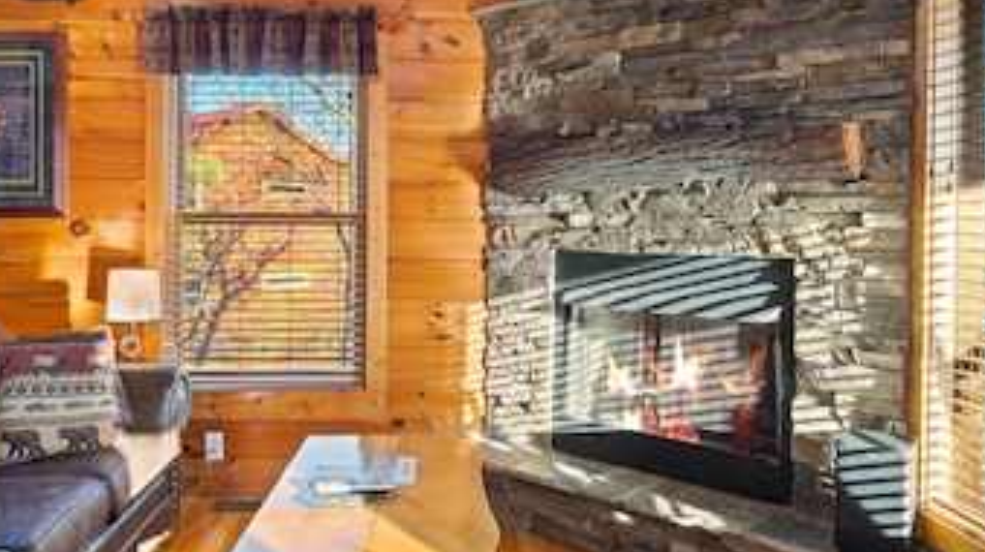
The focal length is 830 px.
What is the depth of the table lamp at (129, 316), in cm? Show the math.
Edges: (132, 267), (132, 362)
Physical size ≈ 40.8 cm
Apparent size = 362 − 267 = 95 px
Depth = focal length × physical size ÷ apparent size = 830 × 40.8 ÷ 95 = 356.5 cm
